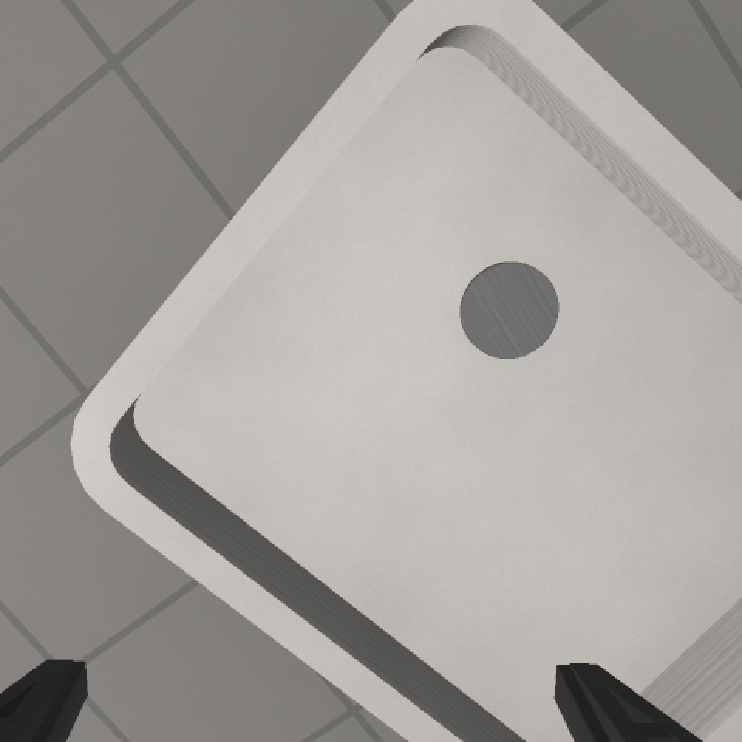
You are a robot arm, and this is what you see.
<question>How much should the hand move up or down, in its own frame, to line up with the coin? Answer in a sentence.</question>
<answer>In the gripper frame, the vertical correction needed to align with the coin is 4.8 cm up.</answer>
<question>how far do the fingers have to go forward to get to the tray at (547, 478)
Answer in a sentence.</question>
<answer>In the gripper's forward direction, the gap from the tips to the tray measures 6.6 cm.</answer>
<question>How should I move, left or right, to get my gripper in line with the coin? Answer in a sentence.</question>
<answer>Relative to the end effector, the coin falls on the right.</answer>
